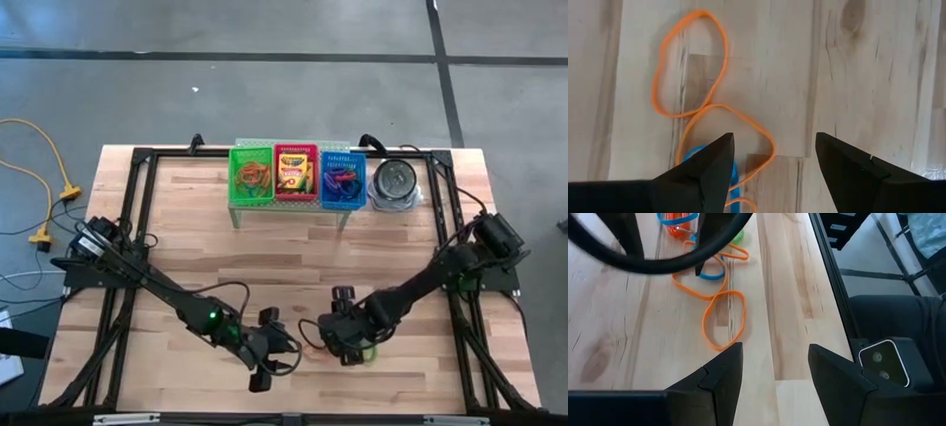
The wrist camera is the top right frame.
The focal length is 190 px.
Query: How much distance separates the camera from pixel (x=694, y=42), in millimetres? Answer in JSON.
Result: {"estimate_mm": 125}
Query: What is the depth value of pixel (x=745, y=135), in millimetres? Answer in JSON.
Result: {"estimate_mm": 128}
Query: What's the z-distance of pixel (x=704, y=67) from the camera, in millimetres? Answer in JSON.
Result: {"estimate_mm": 126}
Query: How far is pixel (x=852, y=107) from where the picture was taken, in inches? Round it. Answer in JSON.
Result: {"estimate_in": 5}
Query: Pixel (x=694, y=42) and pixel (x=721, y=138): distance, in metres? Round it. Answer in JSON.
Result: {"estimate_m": 0.07}
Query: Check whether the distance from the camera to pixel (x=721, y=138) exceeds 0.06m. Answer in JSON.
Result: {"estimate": true}
